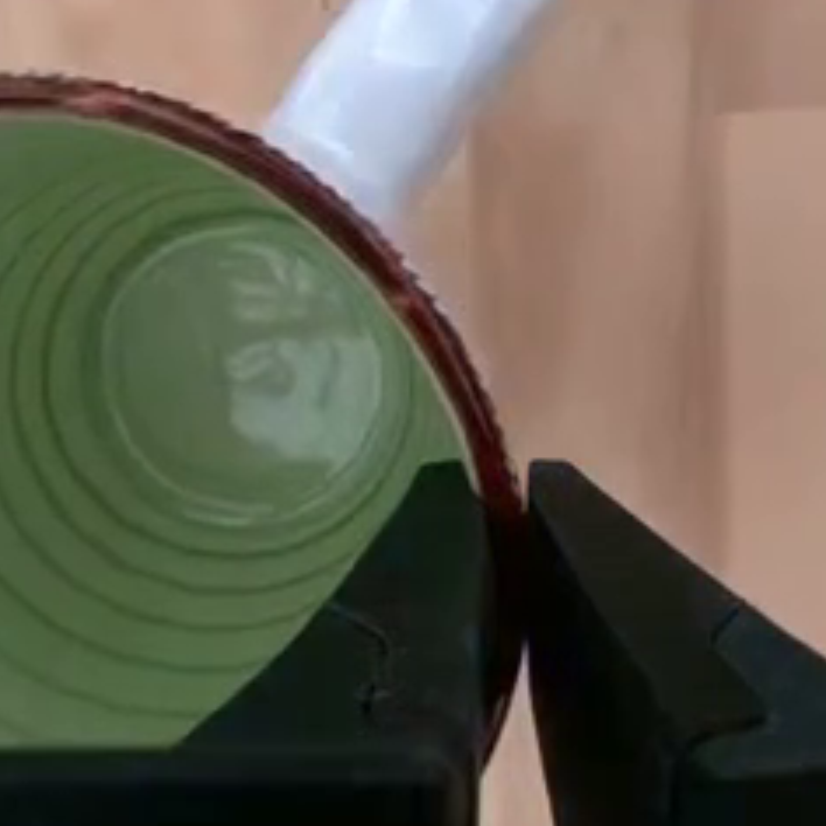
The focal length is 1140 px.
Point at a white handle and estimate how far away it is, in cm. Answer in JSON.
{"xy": [411, 43], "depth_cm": 12.3}
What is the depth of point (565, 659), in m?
0.085
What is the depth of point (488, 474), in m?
0.096
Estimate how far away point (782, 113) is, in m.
0.229
